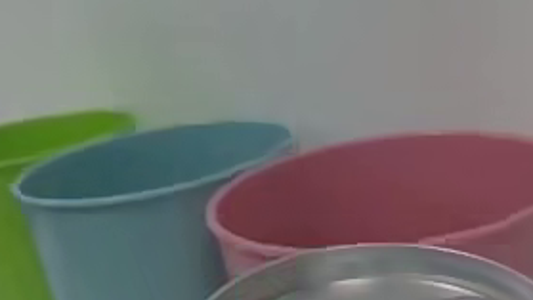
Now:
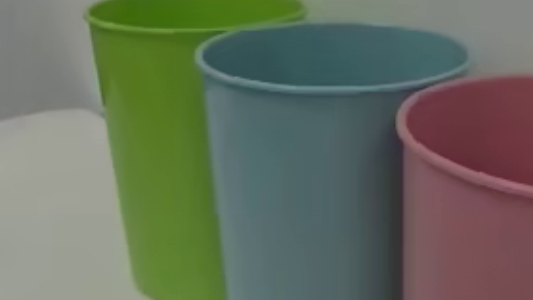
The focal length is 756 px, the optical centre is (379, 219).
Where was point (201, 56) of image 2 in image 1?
[18, 187]
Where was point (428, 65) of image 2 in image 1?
[254, 153]
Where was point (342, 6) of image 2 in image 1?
[169, 112]
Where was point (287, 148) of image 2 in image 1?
[110, 261]
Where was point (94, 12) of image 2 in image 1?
out of view
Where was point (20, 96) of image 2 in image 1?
out of view
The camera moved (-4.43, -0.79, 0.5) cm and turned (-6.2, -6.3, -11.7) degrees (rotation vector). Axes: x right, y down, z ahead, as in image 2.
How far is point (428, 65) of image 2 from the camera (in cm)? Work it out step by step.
Match in image 1: (254, 153)
Lens distortion: small
Corrected for the turn = (254, 153) rotated by (6.2, 6.3, 11.7) degrees = (361, 55)
Shift in x = 361 - 428 = -67 px
Pixels from centre = 361 - 379 = -18 px
Depth = (focal length * move right - pixels from centre * move ahead) / shift = (756 * (-4.43) - (-18) * 0.5) / (-67) = (-3349.08 - (-9)) / (-67) = -3340.08 / (-67) = 49.9 cm
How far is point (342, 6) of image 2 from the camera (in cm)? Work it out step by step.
Match in image 1: (169, 112)
Lens distortion: small
Corrected for the turn = (169, 112) rotated by (6.2, 6.3, 11.7) degrees = (286, -2)
Shift in x = 286 - 342 = -56 px
Pixels from centre = 286 - 379 = -93 px
Depth = (focal length * move right - pixels from centre * move ahead) / shift = (756 * (-4.43) - (-93) * 0.5) / (-56) = (-3349.08 - (-46.5)) / (-56) = -3302.58 / (-56) = 59.0 cm
